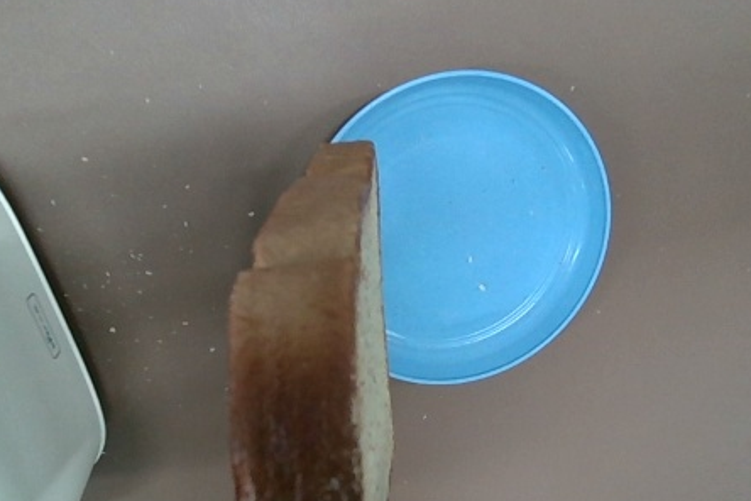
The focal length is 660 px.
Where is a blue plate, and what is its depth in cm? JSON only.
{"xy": [496, 200], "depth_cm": 41.7}
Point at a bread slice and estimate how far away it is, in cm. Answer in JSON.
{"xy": [312, 422], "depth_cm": 9.7}
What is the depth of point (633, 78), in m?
0.407
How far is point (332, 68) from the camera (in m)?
0.373
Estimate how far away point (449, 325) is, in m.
0.444
